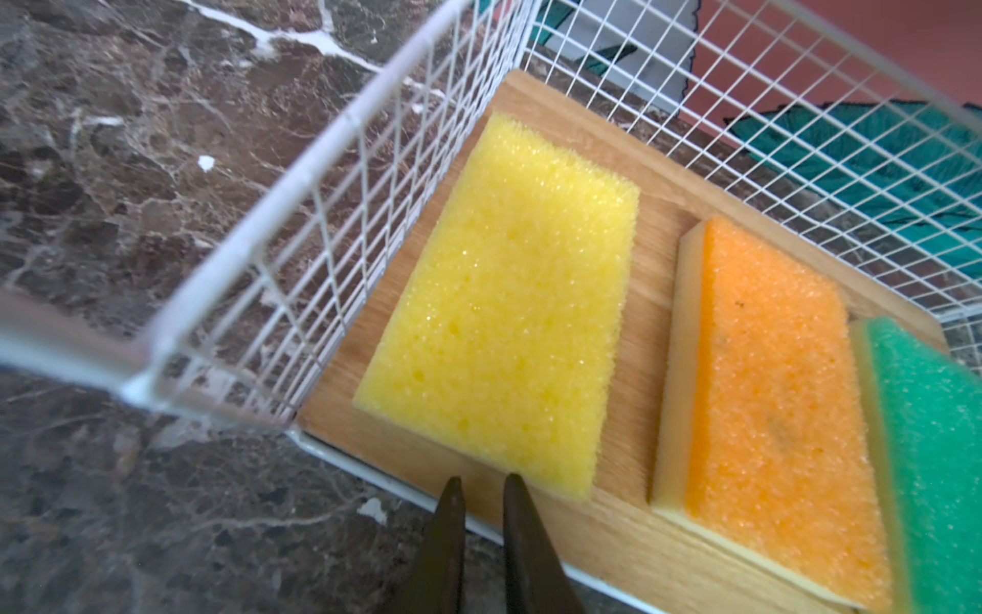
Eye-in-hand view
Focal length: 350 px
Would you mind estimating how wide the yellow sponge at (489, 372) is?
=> about 7.4 cm
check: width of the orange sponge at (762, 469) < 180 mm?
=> yep
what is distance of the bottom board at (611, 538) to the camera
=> about 10.8 cm
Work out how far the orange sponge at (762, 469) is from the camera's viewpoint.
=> about 11.0 cm
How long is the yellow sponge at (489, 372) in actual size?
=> about 12.0 cm
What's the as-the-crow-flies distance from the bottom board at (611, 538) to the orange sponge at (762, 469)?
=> about 5.3 cm
